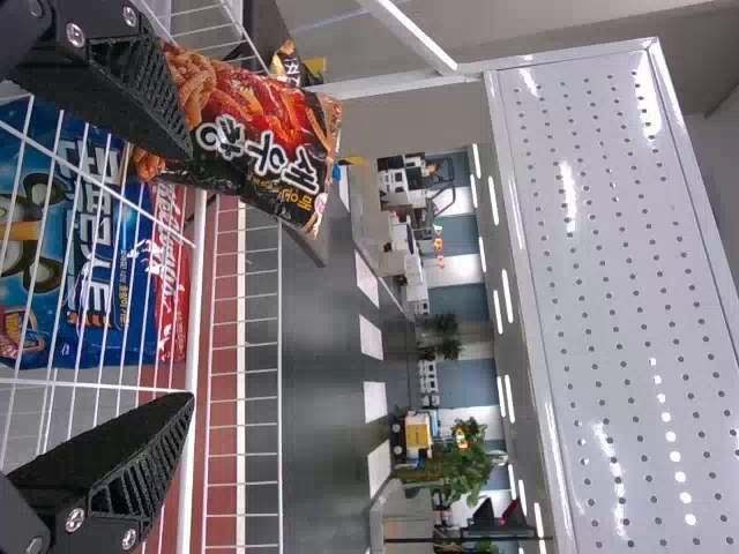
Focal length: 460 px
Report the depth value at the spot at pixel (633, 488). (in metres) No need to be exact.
0.38

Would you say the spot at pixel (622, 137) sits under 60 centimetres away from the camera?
Yes.

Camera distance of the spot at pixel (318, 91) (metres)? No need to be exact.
0.54

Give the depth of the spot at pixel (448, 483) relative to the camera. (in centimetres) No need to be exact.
642

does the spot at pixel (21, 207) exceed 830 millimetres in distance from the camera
No.

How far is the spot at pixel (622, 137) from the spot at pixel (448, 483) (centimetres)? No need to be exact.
676

